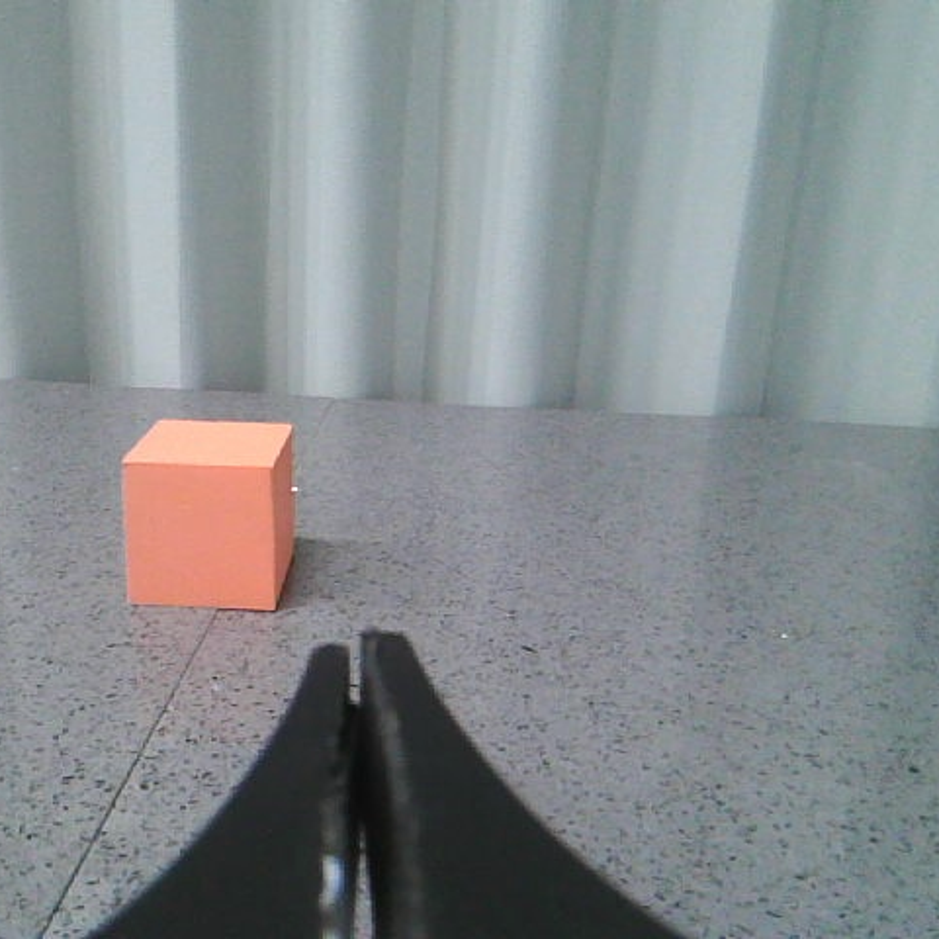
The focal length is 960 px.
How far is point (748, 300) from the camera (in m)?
0.676
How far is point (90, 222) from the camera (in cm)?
72.3
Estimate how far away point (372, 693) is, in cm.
9.7
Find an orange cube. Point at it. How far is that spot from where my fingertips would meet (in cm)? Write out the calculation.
Where the fingertips would meet: at (368, 711), depth ≈ 11.7 cm
Orange cube: at (208, 484), depth ≈ 37.8 cm
Forward = object depth − fingertip depth = 37.8 − 11.7 = 26.1 cm
Right of the fingertips ≈ -5.6 cm
Down from the fingertips ≈ -1.7 cm
Straight-line distance = √(forward² + right² + down²) = √(26.1² + (-5.6)² + (-1.7)²) = 26.7 cm
